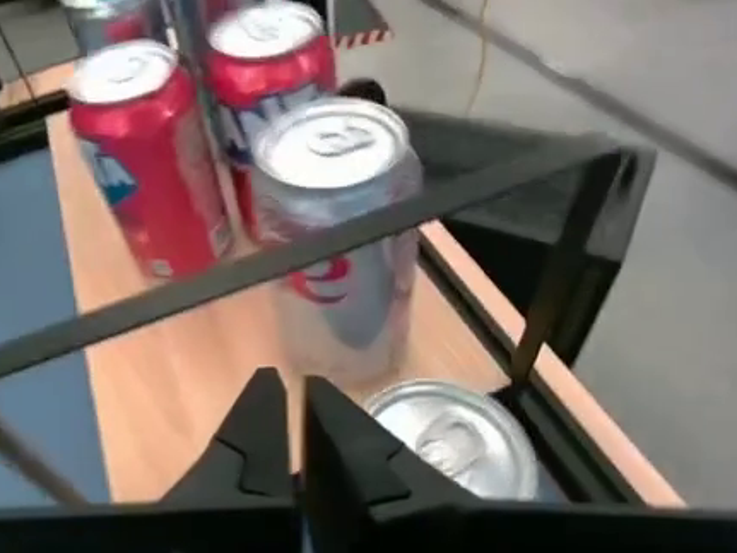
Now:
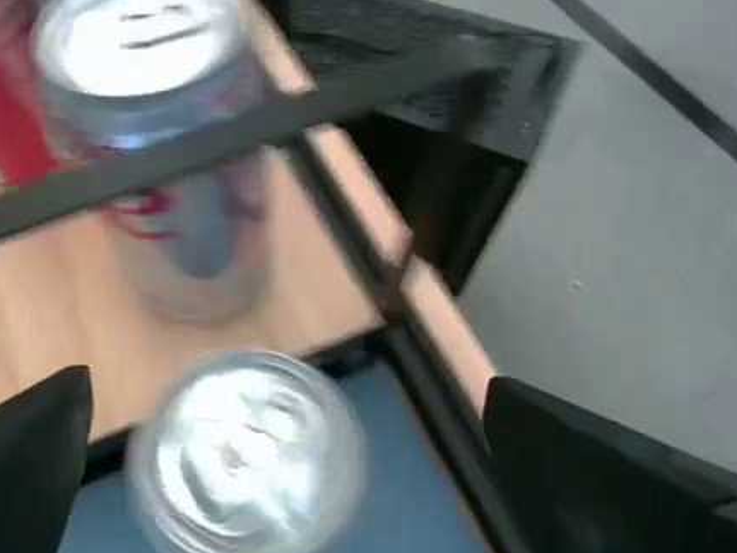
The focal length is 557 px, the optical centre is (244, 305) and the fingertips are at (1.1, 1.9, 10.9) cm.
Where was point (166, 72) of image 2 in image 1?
[352, 172]
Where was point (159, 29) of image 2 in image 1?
[345, 143]
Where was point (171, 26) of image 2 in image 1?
[353, 141]
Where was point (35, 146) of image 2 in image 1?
[202, 245]
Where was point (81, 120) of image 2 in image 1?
[290, 207]
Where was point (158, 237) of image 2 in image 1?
[331, 301]
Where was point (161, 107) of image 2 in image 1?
[349, 196]
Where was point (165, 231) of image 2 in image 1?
[337, 297]
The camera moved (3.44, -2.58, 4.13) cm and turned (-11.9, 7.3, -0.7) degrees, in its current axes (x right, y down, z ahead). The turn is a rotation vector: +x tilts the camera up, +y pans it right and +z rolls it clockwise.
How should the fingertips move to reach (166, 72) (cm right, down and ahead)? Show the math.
Match in image 1: (352, 172)
Lens distortion: small
Without the rotation = (352, 172) rotated by (11.9, -7.3, 0.7) degrees = (287, 46)
Parallax in x = 287 - 166 = 121 px
Pixels from centre = 287 - 244 = 43 px
Depth = (focal length * move right - pixels from centre * move ahead) / parallax = (557 * 3.44 - 43 * 4.13) / 121 = (1916.08 - 177.59) / 121 = 1738.49 / 121 = 14.4 cm
Right of the camera = (x - centre x) * depth / focal length = (166 - 244) * 14.4 / 557 = -2.0 cm
Down from the camera = (y - centre y) * depth / focal length = (72 - 305) * 14.4 / 557 = -6.0 cm
Offset = (right, down, depth) - fingertips = (-2.0, -6.0, 14.4) - (1.1, 1.9, 10.9) = (-3.1, -7.9, 3.5) cm
Between the fingers? no
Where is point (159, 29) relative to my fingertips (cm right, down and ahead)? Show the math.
Match in image 1: (345, 143)
Lens distortion: small
Without the rotation = (345, 143) rotated by (11.9, -7.3, 0.7) degrees = (281, 12)
Parallax in x = 281 - 159 = 122 px
Pixels from centre = 281 - 244 = 37 px
Depth = (focal length * move right - pixels from centre * move ahead) / parallax = (557 * 3.44 - 37 * 4.13) / 122 = (1916.08 - 152.81) / 122 = 1763.27 / 122 = 14.5 cm
Right of the camera = (x - centre x) * depth / focal length = (159 - 244) * 14.5 / 557 = -2.2 cm
Down from the camera = (y - centre y) * depth / focal length = (29 - 305) * 14.5 / 557 = -7.2 cm
Offset = (right, down, depth) - fingertips = (-2.2, -7.2, 14.5) - (1.1, 1.9, 10.9) = (-3.3, -9.1, 3.6) cm
Between the fingers? no
